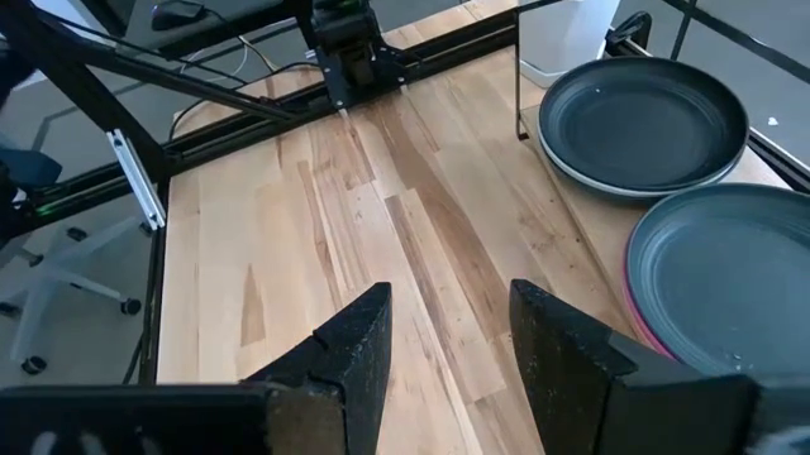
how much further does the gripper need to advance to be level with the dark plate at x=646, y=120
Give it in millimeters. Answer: 367 millimetres
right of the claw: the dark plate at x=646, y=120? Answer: yes
